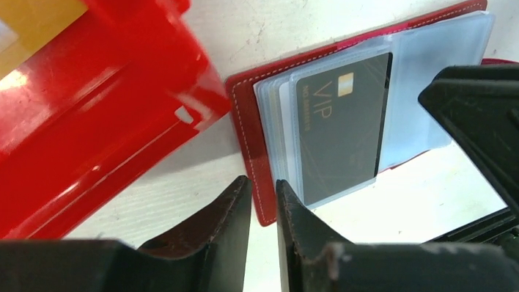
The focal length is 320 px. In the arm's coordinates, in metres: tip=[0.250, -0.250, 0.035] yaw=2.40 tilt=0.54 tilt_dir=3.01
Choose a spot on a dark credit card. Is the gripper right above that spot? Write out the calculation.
Dark credit card: pixel (340, 93)
Where the gripper would land: (242, 156)
Offset right in the image ~ 0.050 m
Offset up in the image ~ 0.031 m
Image right, in the arm's axes = (cos(yaw), sin(yaw)) = (cos(2.40), sin(2.40)) = (-0.737, 0.675)
Image up, in the arm's axes = (-sin(yaw), cos(yaw)) = (-0.675, -0.737)
Move = offset right * image right + offset up * image up = 0.050 * (-0.737, 0.675) + 0.031 * (-0.675, -0.737) = (-0.058, 0.011) m
Target = tip + move = (0.250, -0.250) + (-0.058, 0.011) = (0.192, -0.239) m
Distance to move = sqrt((-0.058)**2 + 0.011**2) = 0.059 m
Lined up (within 0.02 m)? 0.059 >= 0.02, so no
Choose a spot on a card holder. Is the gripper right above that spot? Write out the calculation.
Card holder: pixel (239, 82)
Where the gripper would land: (242, 156)
Offset right in the image ~ 0.001 m
Offset up in the image ~ 0.042 m
Image right, in the arm's axes = (cos(yaw), sin(yaw)) = (cos(2.40), sin(2.40)) = (-0.737, 0.675)
Image up, in the arm's axes = (-sin(yaw), cos(yaw)) = (-0.675, -0.737)
Move = offset right * image right + offset up * image up = 0.001 * (-0.737, 0.675) + 0.042 * (-0.675, -0.737) = (-0.029, -0.030) m
Target = tip + move = (0.250, -0.250) + (-0.029, -0.030) = (0.221, -0.280) m
Distance to move = sqrt((-0.029)**2 + (-0.030)**2) = 0.042 m
Lined up (within 0.02 m)? 0.042 >= 0.02, so no
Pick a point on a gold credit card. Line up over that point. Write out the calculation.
Gold credit card: pixel (21, 5)
Where the gripper would land: (242, 156)
Offset right in the image ~ -0.067 m
Offset up in the image ~ 0.081 m
Image right, in the arm's axes = (cos(yaw), sin(yaw)) = (cos(2.40), sin(2.40)) = (-0.737, 0.675)
Image up, in the arm's axes = (-sin(yaw), cos(yaw)) = (-0.675, -0.737)
Move = offset right * image right + offset up * image up = -0.067 * (-0.737, 0.675) + 0.081 * (-0.675, -0.737) = (-0.005, -0.105) m
Target = tip + move = (0.250, -0.250) + (-0.005, -0.105) = (0.245, -0.355) m
Distance to move = sqrt((-0.005)**2 + (-0.105)**2) = 0.105 m
Lined up before moving (within 0.02 m)? 0.105 >= 0.02, so no
